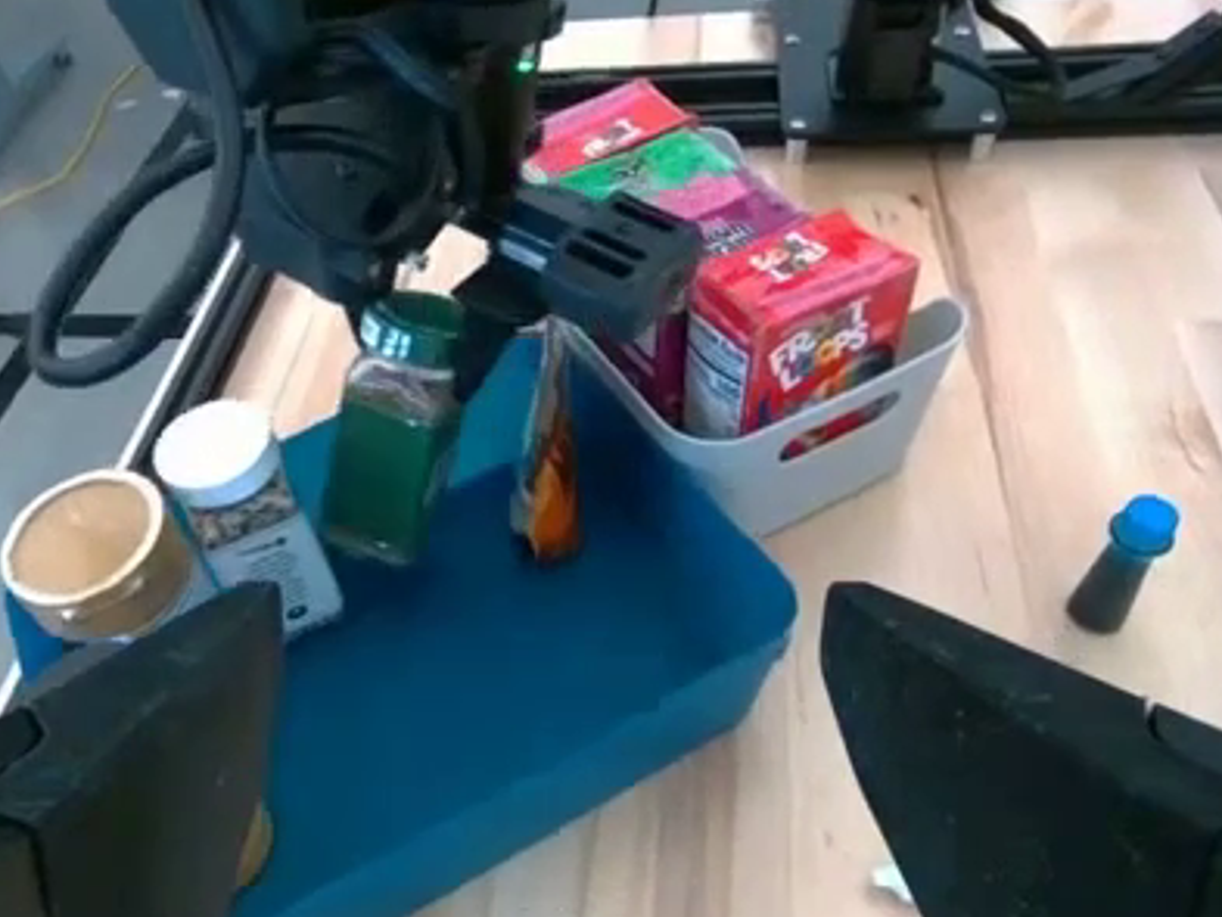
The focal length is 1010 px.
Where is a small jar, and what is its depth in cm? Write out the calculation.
Location: (402, 405)
Opposite edges: (371, 556), (424, 294)
Span in pixels = sqrt((424 - 371)**2 + (556 - 294)**2) = 267 px
Real span ~ 10.9 cm
Distance from the camera = focal length * real span / span in pixels = 1010 * 10.9 / 267 = 41.2 cm
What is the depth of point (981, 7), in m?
0.607
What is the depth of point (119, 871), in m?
0.069
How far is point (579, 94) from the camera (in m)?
0.694
